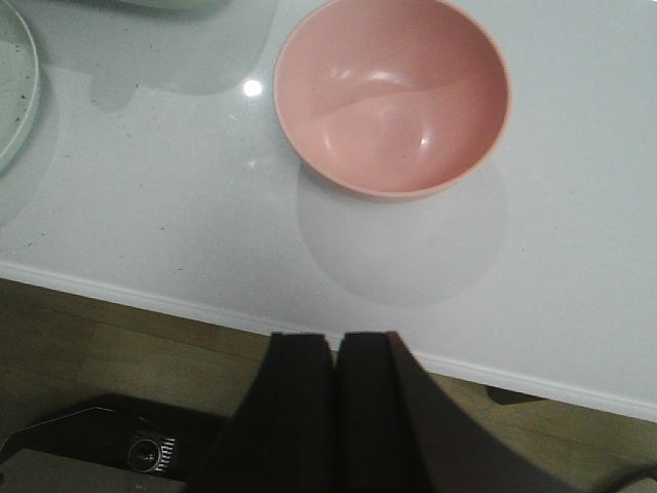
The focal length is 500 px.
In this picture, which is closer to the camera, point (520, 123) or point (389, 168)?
point (389, 168)

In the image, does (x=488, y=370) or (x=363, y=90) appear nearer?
(x=488, y=370)

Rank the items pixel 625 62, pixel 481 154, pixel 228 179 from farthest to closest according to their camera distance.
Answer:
pixel 625 62
pixel 228 179
pixel 481 154

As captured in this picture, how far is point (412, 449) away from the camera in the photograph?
0.244ft

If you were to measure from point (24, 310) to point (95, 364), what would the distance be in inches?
7.98

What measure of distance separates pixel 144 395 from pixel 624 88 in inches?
39.31

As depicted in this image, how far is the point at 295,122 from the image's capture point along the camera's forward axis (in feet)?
0.990

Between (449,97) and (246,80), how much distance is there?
141 mm

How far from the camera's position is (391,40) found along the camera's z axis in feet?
1.137

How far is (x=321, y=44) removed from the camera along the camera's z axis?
323 millimetres

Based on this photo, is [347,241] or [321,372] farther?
[347,241]

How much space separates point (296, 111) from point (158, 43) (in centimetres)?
13.6

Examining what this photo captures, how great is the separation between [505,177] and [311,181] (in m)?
0.130

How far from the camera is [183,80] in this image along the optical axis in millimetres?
358

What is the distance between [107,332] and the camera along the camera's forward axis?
1087 millimetres

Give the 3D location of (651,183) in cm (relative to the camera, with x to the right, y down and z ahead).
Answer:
(21.7, -3.4, 34.0)

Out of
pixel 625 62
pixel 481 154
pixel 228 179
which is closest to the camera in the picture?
pixel 481 154

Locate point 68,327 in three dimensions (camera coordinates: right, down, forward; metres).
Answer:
(-0.549, 0.197, 1.088)

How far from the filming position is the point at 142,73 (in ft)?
1.173

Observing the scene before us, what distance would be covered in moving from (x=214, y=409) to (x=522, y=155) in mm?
884

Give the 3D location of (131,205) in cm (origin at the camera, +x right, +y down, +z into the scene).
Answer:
(-12.4, -1.8, 32.6)

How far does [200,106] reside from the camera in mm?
352

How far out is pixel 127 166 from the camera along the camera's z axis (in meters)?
0.335
